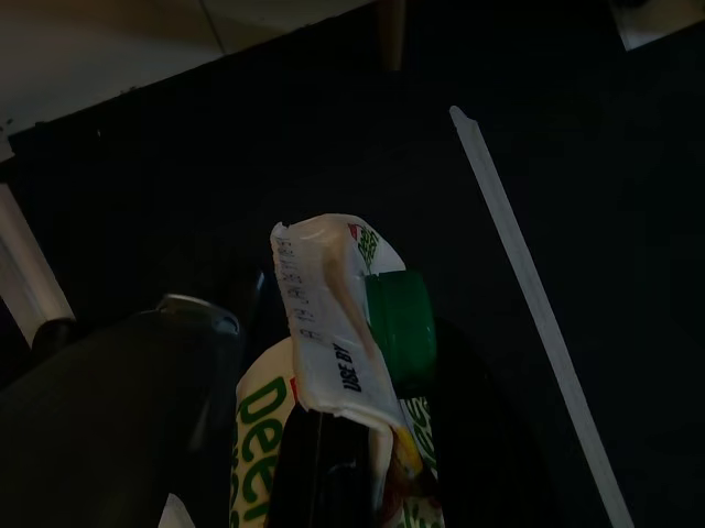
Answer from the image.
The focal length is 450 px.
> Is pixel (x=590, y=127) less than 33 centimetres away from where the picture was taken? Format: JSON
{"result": false}
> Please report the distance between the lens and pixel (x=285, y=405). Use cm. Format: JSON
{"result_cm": 9.9}
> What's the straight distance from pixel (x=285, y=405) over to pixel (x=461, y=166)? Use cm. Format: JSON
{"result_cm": 62.7}
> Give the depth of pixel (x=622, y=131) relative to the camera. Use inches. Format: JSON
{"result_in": 27.3}
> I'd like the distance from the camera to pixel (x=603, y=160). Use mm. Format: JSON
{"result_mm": 692}
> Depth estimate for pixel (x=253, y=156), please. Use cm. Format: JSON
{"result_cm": 65.7}
